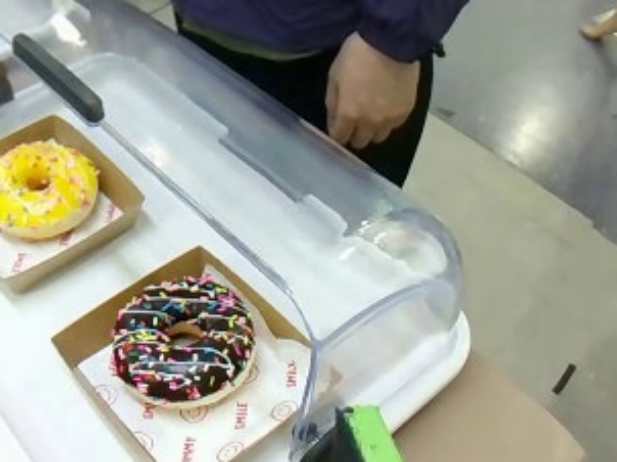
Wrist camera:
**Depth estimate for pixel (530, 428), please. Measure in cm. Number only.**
48.3

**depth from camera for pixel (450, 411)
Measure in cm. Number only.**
48.7

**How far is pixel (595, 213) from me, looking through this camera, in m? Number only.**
1.757

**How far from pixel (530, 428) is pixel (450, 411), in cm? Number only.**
5.8

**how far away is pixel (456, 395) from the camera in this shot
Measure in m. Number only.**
0.496

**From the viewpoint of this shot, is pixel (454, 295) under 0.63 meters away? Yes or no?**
Yes.

